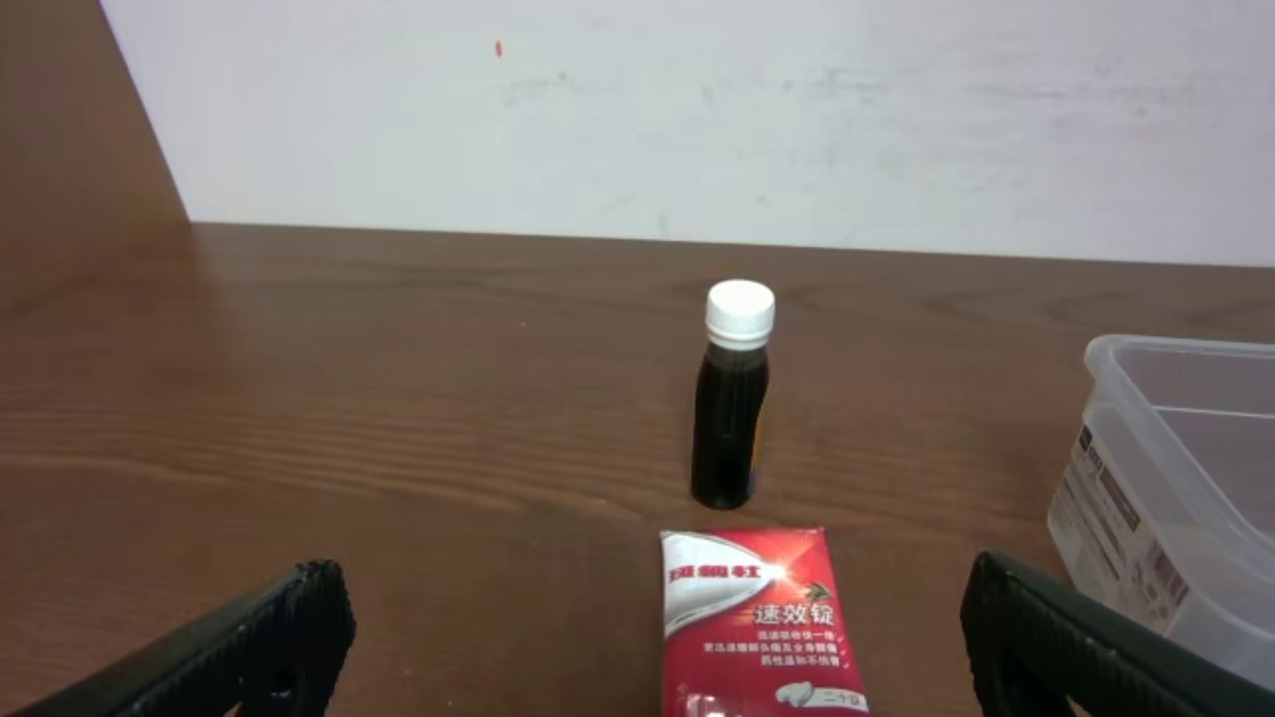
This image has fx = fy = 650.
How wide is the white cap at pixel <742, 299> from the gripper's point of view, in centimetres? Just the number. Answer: 2.9
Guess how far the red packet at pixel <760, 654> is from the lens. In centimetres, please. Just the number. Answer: 22.4
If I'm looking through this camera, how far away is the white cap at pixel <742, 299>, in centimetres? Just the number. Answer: 28.1
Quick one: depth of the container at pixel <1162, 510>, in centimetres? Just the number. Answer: 22.9
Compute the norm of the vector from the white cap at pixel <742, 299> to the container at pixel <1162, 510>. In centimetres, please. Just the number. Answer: 17.2
